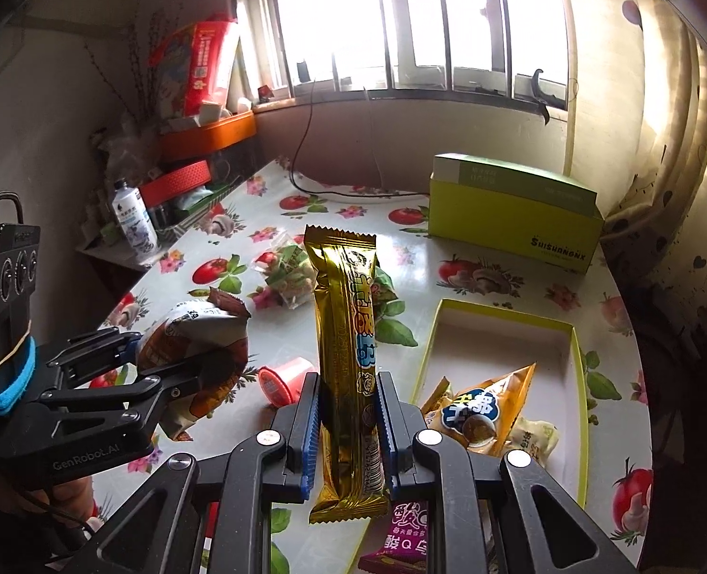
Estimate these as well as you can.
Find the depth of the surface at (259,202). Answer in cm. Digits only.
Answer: 60.7
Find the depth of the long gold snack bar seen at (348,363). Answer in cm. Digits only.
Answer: 10.9
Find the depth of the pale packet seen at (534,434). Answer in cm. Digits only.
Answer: 17.7
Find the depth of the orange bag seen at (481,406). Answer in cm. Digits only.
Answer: 15.8
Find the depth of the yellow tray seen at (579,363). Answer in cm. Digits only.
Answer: 20.9
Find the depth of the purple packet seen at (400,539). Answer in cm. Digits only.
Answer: 12.9
